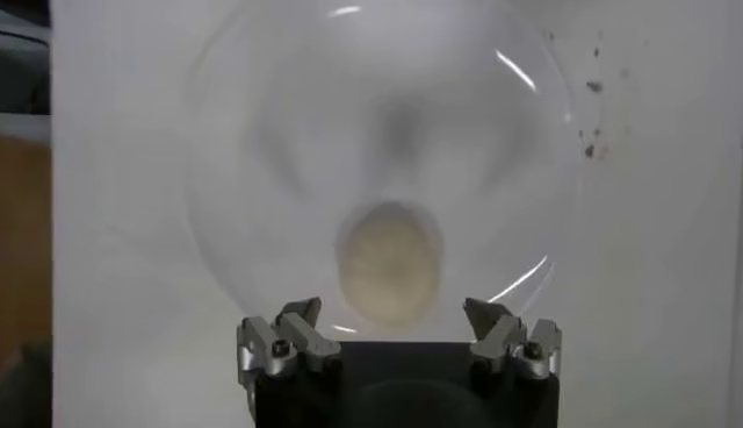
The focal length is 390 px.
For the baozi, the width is 0.093 meters.
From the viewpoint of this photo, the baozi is 0.325 meters away.
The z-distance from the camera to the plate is 0.307 meters.
